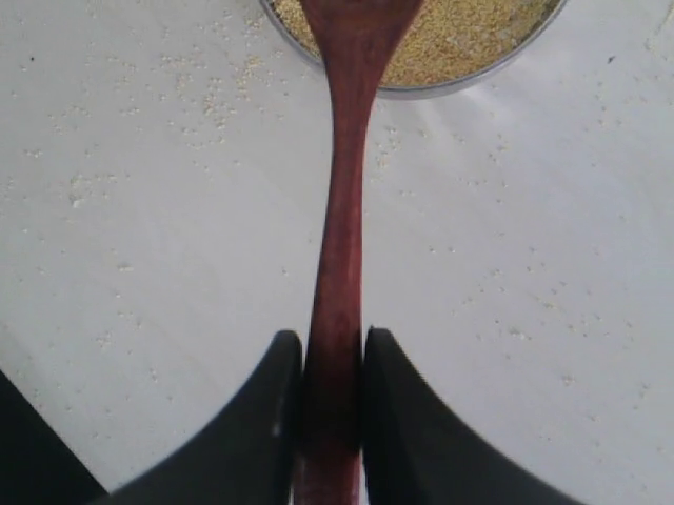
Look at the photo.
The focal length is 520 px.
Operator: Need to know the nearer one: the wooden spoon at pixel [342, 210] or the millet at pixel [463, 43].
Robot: The wooden spoon is closest.
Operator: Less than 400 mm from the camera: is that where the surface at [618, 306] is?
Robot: yep
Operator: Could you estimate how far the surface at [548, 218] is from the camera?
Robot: Depth: 266 mm.
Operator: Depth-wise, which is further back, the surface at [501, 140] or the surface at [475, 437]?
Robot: The surface at [501, 140], by depth.
